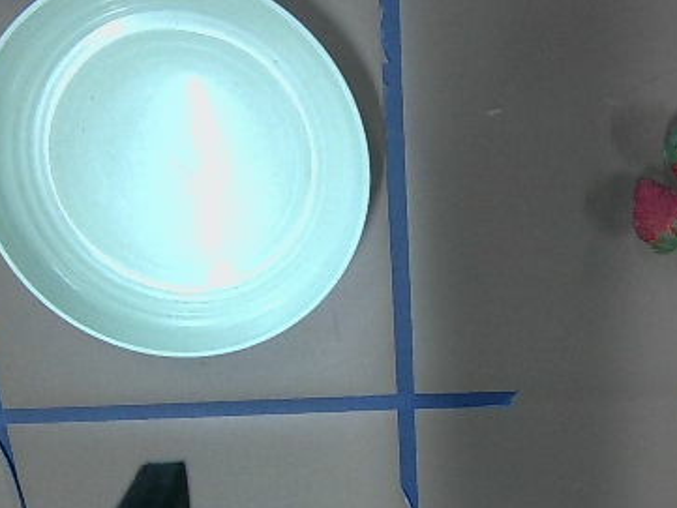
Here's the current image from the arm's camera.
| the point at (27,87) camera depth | 43.9 centimeters |
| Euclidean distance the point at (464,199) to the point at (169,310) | 16.7 centimeters |
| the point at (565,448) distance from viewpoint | 50.1 centimeters |
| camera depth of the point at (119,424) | 51.4 centimeters |
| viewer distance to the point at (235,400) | 50.4 centimeters |
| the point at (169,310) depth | 47.5 centimeters |
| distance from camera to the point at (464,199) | 45.5 centimeters |
